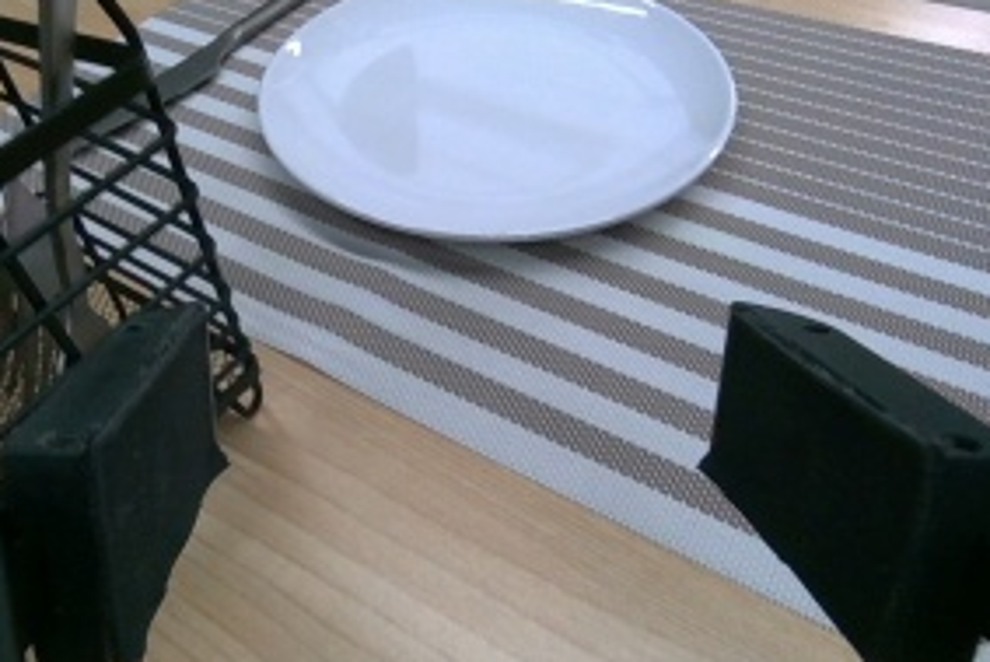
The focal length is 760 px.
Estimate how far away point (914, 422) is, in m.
0.070
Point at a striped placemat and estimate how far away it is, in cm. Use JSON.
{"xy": [907, 211], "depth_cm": 28.0}
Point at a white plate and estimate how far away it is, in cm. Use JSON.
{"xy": [498, 106], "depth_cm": 33.6}
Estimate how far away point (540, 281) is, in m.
0.270
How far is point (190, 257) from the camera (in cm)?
29.1
